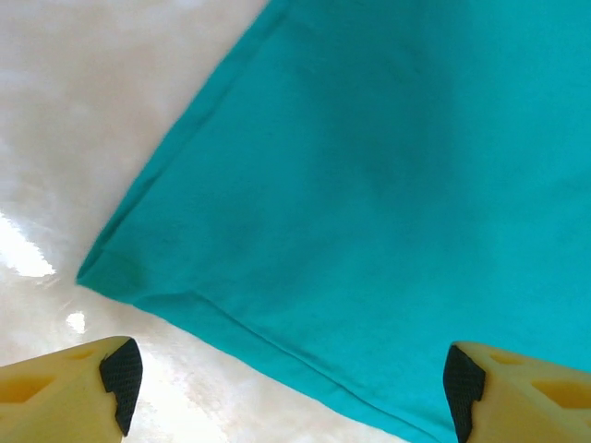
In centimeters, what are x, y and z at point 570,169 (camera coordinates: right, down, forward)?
(12.3, -2.4, 15.8)

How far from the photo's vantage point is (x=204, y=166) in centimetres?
11.6

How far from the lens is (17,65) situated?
0.10m

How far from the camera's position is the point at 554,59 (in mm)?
146

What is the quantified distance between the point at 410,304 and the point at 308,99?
88 millimetres

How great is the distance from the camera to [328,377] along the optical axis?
14.1cm

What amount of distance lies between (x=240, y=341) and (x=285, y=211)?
0.05 meters

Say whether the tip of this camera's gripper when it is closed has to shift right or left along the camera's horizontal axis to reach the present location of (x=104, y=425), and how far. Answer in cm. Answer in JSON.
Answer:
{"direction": "left", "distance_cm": 4.1}

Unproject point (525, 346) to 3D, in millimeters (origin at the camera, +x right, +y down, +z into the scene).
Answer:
(110, 57, 167)

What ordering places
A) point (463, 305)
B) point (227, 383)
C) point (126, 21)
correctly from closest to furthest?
1. point (126, 21)
2. point (227, 383)
3. point (463, 305)

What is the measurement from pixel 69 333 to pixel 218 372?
1.99 inches

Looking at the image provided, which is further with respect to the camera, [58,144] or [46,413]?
[58,144]

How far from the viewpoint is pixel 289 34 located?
0.384 feet

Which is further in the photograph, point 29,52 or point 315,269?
point 315,269

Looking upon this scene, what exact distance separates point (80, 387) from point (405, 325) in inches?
4.59

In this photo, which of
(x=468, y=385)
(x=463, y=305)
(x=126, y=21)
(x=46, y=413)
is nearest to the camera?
(x=46, y=413)

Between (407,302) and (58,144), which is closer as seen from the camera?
(58,144)

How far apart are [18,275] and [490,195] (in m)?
0.17

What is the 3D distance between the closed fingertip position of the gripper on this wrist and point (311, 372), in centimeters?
5.2

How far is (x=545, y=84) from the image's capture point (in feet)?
0.48

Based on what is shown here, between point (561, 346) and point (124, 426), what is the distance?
0.19 meters

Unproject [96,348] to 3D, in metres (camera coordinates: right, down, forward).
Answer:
(-0.045, 0.029, 0.083)

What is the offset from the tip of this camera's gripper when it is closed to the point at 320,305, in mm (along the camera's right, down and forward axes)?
(11, -4, 41)

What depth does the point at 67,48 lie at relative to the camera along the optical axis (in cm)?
10.2

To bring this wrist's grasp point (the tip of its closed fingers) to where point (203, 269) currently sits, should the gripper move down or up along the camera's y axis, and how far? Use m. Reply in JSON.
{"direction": "up", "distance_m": 0.019}

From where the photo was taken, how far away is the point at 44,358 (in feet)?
0.26

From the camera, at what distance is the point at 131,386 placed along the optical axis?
9.0cm
